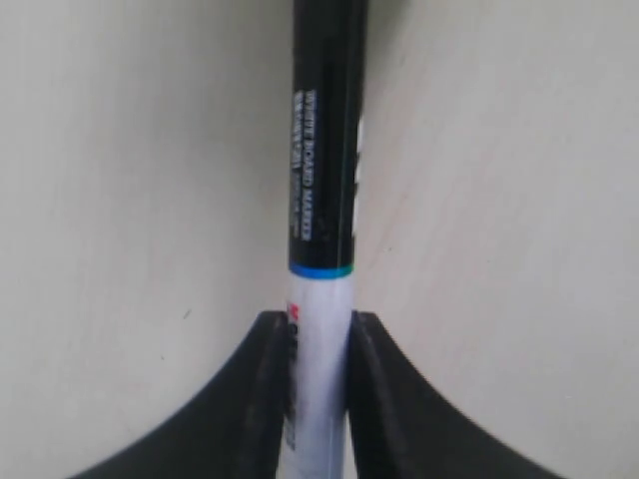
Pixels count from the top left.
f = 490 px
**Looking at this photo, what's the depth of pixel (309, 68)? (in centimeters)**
9.1

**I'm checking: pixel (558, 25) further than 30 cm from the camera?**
No

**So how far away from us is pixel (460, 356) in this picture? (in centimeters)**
18.0

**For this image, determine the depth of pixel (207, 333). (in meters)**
0.158

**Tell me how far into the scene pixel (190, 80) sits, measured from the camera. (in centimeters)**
13.0

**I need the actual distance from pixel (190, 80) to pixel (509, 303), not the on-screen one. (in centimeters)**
13.0

